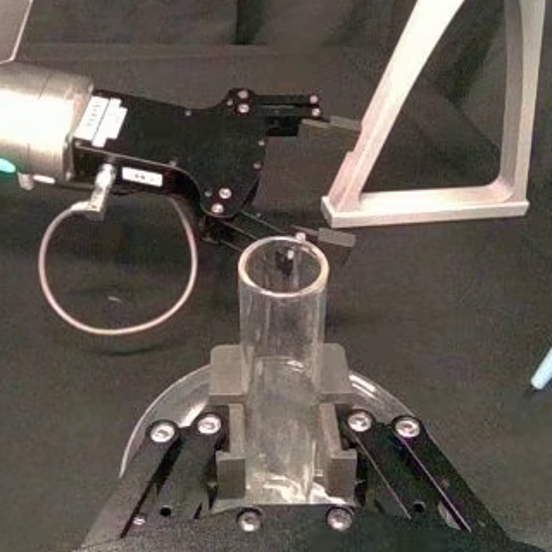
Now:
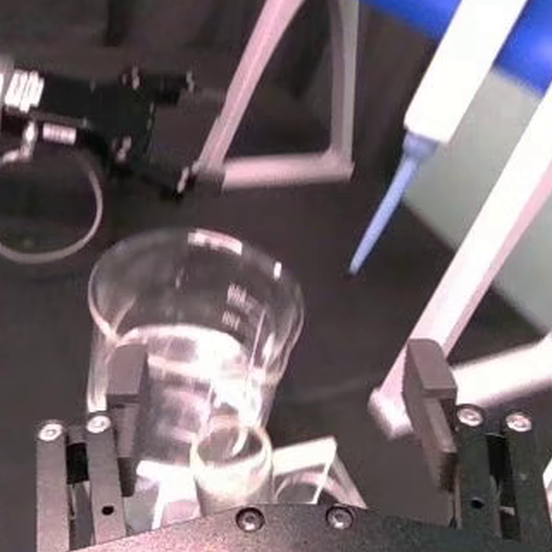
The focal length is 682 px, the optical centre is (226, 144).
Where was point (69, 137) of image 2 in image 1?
[155, 180]
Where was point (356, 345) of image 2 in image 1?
[537, 477]
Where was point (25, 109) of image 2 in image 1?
[100, 145]
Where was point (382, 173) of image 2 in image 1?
out of view
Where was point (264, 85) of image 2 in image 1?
[418, 90]
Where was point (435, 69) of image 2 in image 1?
out of view
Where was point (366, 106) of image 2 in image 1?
[544, 111]
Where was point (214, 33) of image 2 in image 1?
[360, 27]
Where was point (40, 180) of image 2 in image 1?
[140, 213]
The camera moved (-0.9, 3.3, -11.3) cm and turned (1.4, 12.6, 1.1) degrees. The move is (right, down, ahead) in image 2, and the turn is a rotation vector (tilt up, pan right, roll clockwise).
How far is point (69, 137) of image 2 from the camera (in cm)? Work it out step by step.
Same point in image 1: (155, 180)
Lens distortion: small
Corrected for the turn = (155, 180) rotated by (-1.4, -12.6, -1.1) degrees = (-2, 202)
Disparity in x = -2 − 69 = -71 px
Pixels from centre = -2 − 226 = -228 px
Depth = (focal length × move right − pixels from centre × move ahead) / disparity = (682 × (-0.9) − (-228) × (-11.3)) / (-71) = (-613.8 − 2576.4) / (-71) = -3190.2 / (-71) = 44.9 cm
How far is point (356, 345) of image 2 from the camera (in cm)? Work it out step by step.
Same point in image 1: (537, 477)
Lens distortion: small
Corrected for the turn = (537, 477) rotated by (-1.4, -12.6, -1.1) degrees = (378, 469)
Disparity in y = 469 − 345 = 124 px
Pixels from centre = 469 − 144 = 325 px
Depth = (focal length × move down − pixels from centre × move ahead) / disparity = (682 × 3.3 − 325 × (-11.3)) / 124 = (2250.6 − (-3672.5)) / 124 = 5923.1 / 124 = 47.8 cm
